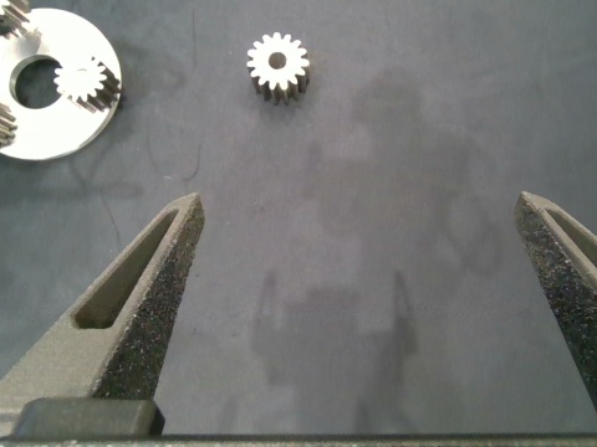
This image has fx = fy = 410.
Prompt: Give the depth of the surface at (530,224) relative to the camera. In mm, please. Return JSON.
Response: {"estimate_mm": 114}

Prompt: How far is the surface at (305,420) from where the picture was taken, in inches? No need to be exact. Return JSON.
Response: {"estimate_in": 13}

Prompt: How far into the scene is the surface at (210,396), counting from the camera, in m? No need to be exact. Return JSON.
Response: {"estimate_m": 0.33}

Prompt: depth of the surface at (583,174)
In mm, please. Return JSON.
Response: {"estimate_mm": 331}

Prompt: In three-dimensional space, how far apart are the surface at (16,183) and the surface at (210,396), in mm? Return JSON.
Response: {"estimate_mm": 248}

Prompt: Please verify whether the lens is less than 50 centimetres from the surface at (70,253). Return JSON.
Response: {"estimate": true}

